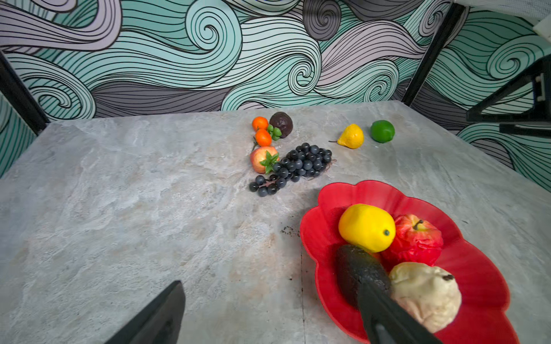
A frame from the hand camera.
- What distance is the spot at (342,261) from the camera at?
- 25.5 cm
- Depth estimate for the spot at (396,250), please.
- 26.1 cm
- Give an estimate of the distance between the spot at (342,261) and the spot at (57,282).
- 36.6 cm
- In this picture, how far from the camera is the spot at (399,166)?
- 47.2 cm
- Give the depth of the spot at (241,122) relative to the camera.
- 55.2 cm
- What distance separates the spot at (193,231) from the camera?
- 30.8 cm
